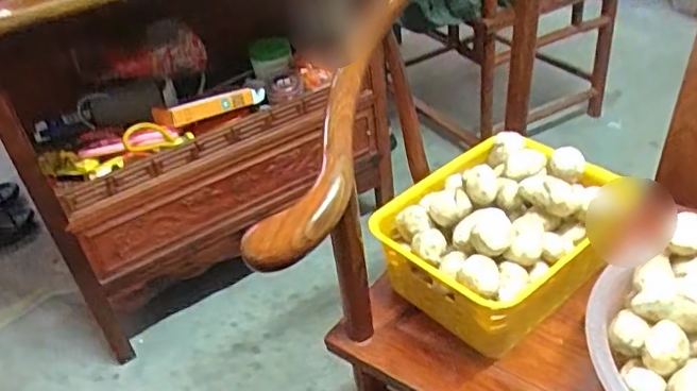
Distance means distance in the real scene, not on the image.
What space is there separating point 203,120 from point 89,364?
20.71 inches

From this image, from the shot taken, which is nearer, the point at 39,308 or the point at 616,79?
the point at 39,308

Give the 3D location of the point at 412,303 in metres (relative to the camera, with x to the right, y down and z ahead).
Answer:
(0.073, 0.122, 0.685)

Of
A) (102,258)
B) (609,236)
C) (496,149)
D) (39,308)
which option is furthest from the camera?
(39,308)

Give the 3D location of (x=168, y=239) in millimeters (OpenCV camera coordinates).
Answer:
(-330, 81, 1105)

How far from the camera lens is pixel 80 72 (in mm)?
1044

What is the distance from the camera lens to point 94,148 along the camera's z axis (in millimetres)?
1067

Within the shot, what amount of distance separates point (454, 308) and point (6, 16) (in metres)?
0.662

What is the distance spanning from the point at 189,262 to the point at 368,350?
0.574 meters

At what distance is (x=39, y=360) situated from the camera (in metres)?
1.223

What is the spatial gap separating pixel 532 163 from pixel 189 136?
2.021 feet

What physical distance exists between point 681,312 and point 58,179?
0.978 metres

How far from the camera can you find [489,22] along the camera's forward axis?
1.283 metres

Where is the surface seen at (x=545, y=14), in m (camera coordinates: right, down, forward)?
(0.438, -0.403, 1.341)

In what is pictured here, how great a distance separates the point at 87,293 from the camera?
1.114 meters

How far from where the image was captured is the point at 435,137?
1559 millimetres

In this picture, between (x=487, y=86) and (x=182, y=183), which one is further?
(x=487, y=86)

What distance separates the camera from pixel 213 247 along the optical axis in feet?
3.758

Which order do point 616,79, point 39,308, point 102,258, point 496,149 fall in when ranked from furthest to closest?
point 616,79
point 39,308
point 102,258
point 496,149

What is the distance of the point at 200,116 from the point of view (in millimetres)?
1098

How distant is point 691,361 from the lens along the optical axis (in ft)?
1.641

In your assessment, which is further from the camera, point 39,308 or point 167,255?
point 39,308

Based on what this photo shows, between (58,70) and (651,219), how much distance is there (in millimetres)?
932
